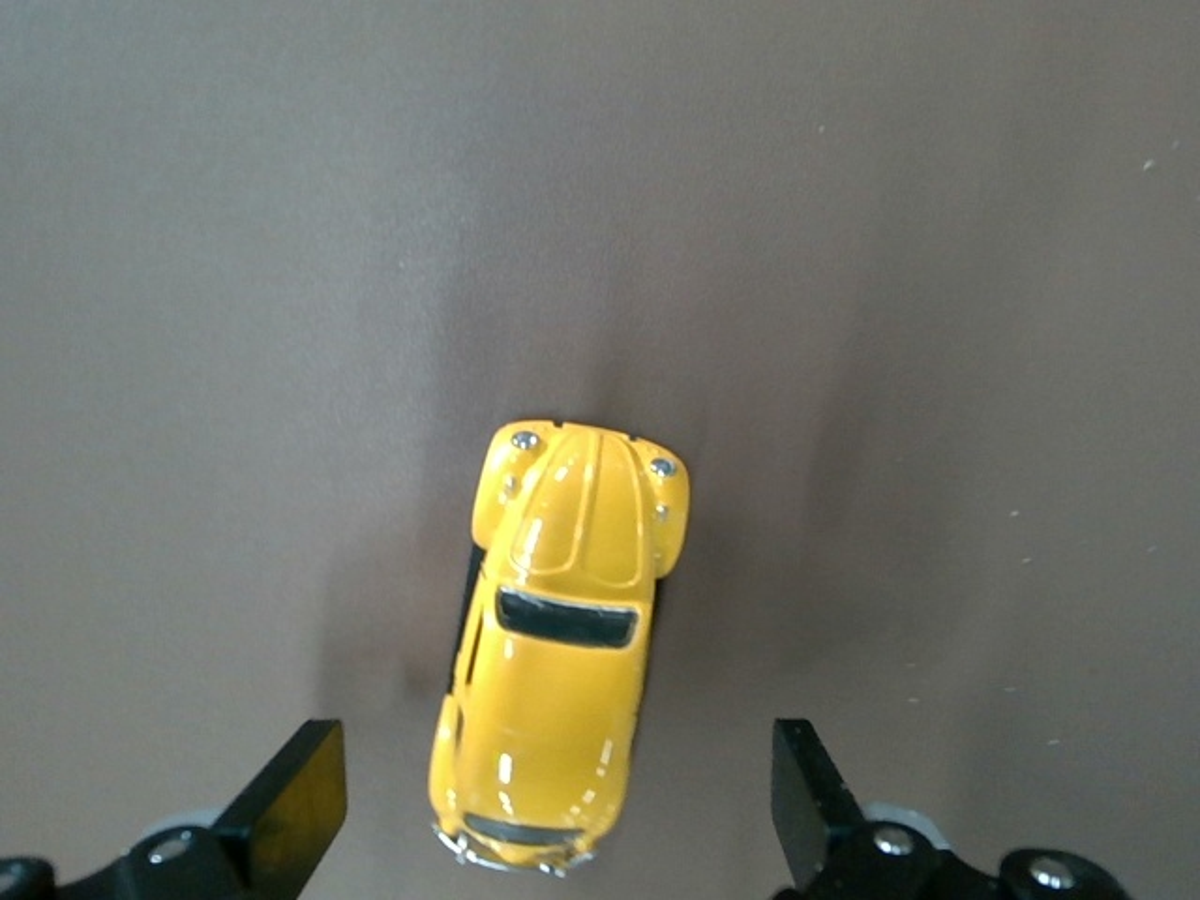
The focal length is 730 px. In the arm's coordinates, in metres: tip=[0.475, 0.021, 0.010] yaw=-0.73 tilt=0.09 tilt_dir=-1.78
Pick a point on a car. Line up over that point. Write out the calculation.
Car: pixel (557, 640)
Going straight down, the gripper lands at: (560, 732)
Offset right in the image ≈ 0.000 m
Offset up in the image ≈ 0.027 m
Image right, in the arm's axes = (cos(yaw), sin(yaw)) = (cos(-0.73), sin(-0.73)) = (0.745, -0.667)
Image up, in the arm's axes = (-sin(yaw), cos(yaw)) = (0.667, 0.745)
Move = offset right * image right + offset up * image up = 0.000 * (0.745, -0.667) + 0.027 * (0.667, 0.745) = (0.018, 0.020) m
Target = tip + move = (0.475, 0.021) + (0.018, 0.020) = (0.493, 0.041) m
Length of the move = sqrt(0.018^2 + 0.020^2) = 0.027 m
Lined up before moving (within 0.02 m)? 0.027 >= 0.02, so no
